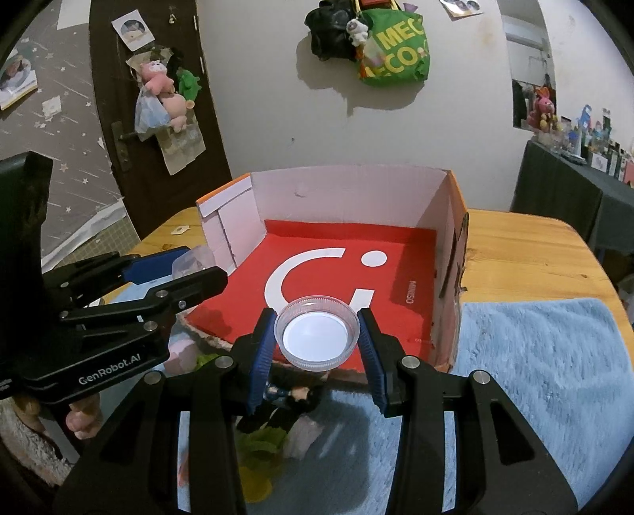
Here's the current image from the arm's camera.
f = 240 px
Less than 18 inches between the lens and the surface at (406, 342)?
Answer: Yes
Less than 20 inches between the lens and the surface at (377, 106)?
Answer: No
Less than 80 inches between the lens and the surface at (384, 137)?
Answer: Yes
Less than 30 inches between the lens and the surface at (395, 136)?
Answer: No
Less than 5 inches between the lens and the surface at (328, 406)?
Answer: No
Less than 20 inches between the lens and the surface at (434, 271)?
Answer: Yes
